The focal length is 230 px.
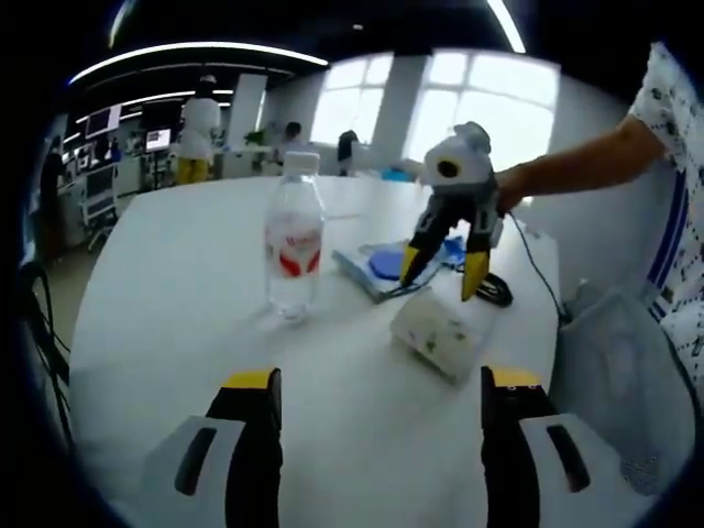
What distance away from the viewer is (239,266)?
1.039ft

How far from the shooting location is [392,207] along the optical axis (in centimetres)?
81.5

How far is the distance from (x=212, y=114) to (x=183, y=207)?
2.186 m

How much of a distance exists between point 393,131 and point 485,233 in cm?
323.3

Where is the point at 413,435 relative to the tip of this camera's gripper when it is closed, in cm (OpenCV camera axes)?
(3.6, 9.0, 3.9)

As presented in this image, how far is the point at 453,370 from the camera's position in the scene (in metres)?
0.208

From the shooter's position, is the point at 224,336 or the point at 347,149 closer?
the point at 224,336

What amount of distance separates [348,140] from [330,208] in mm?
1641

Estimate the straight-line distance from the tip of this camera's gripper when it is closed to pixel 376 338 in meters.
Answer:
0.139

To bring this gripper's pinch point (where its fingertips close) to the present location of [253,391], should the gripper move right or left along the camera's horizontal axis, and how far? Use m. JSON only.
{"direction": "left", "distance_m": 0.047}

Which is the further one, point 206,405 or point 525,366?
point 525,366

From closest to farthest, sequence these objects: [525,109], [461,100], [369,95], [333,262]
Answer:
[333,262] < [525,109] < [461,100] < [369,95]

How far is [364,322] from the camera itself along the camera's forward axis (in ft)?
0.917

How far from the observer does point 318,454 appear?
133 mm

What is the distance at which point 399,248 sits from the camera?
0.473 m

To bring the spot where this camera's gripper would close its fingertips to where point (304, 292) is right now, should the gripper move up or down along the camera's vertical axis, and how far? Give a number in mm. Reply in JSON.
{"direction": "up", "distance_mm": 29}

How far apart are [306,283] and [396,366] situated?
0.418 feet

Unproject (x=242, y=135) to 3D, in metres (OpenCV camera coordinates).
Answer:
(-3.026, -3.102, 4.061)

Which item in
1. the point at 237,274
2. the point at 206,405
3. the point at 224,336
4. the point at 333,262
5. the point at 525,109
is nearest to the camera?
the point at 206,405

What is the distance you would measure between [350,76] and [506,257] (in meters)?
4.158

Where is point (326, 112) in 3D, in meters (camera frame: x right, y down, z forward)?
(-0.897, -2.936, 3.542)

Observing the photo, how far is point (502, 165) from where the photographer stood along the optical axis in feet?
6.894

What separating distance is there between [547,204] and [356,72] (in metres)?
3.555

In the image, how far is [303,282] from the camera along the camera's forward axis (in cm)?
22.7

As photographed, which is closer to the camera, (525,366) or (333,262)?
(525,366)

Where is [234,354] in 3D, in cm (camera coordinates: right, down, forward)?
(-13.8, 8.2, 19.1)

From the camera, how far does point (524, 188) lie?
258mm
